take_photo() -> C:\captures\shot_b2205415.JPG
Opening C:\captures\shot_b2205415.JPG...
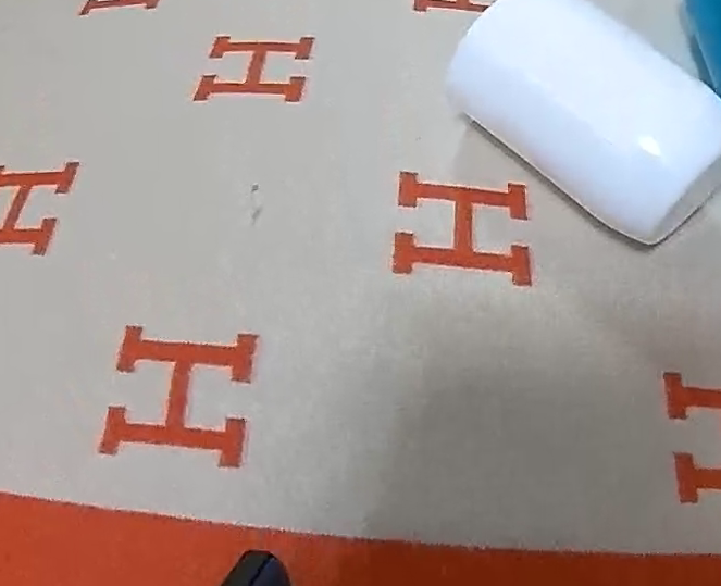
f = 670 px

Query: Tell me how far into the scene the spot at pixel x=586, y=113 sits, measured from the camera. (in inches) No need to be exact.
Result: 8
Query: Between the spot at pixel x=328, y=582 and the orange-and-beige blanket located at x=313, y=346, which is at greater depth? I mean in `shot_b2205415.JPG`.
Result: orange-and-beige blanket located at x=313, y=346
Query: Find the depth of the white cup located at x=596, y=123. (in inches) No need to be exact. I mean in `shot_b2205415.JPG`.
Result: 8
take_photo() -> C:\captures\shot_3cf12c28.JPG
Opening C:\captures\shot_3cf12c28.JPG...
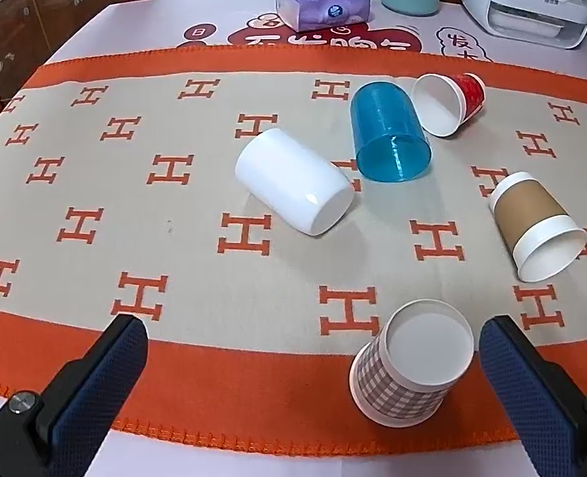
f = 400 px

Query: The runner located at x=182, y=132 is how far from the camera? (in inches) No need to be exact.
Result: 17
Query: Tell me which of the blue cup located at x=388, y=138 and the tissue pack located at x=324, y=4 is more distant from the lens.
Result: tissue pack
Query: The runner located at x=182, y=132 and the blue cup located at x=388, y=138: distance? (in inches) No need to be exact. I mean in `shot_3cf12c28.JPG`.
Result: 9
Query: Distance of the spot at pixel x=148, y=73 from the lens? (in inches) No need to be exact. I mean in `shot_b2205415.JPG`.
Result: 11
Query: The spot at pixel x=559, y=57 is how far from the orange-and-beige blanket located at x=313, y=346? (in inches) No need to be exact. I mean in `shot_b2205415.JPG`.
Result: 5
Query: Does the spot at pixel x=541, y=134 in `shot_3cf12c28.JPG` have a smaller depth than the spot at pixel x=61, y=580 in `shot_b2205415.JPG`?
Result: nope
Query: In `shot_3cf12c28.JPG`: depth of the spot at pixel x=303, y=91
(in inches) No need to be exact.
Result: 19
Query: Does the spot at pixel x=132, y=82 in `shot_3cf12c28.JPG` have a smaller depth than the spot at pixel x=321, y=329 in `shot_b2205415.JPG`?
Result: nope
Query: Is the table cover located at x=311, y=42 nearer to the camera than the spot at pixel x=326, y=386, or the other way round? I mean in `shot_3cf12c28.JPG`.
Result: spot at pixel x=326, y=386
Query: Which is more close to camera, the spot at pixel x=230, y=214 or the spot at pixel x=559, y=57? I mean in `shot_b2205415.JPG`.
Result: spot at pixel x=559, y=57
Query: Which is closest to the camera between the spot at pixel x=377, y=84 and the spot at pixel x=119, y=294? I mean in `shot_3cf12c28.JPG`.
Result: spot at pixel x=119, y=294
